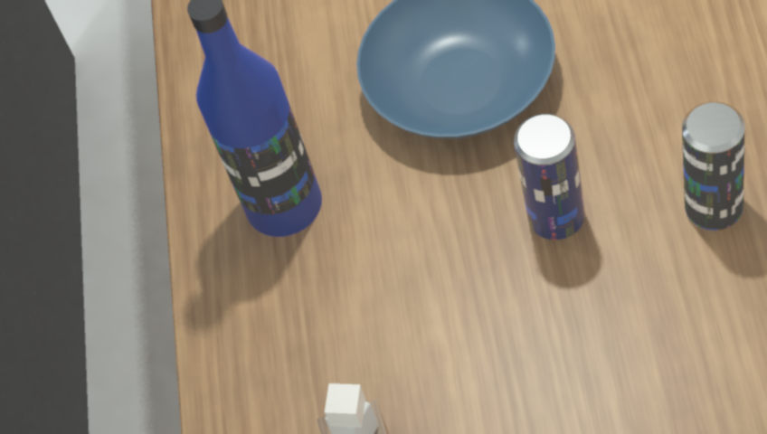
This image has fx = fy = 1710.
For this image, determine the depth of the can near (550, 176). 1.48 metres
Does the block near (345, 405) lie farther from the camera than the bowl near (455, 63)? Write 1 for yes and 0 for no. 0
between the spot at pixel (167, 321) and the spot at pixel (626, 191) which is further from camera the spot at pixel (167, 321)
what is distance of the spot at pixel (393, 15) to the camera 1.70 metres
